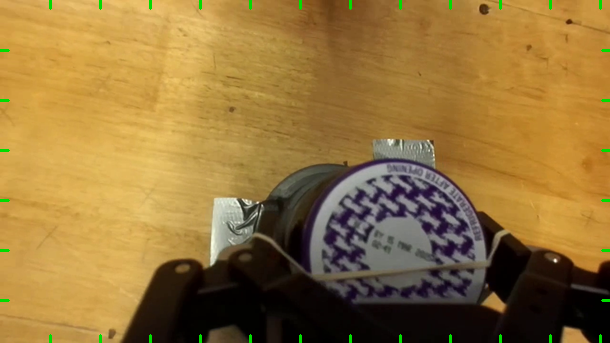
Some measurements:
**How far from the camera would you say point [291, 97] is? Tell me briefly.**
265 millimeters.

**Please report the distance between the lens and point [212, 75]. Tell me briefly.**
I'd say 259 millimeters.

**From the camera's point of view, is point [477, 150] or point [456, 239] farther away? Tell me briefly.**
Point [477, 150] is further away.

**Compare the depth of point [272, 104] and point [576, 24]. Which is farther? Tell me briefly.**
The farther one is point [576, 24].

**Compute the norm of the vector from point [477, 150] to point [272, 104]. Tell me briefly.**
roughly 165 millimeters

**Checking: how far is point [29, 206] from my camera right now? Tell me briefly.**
232 millimeters from the camera.

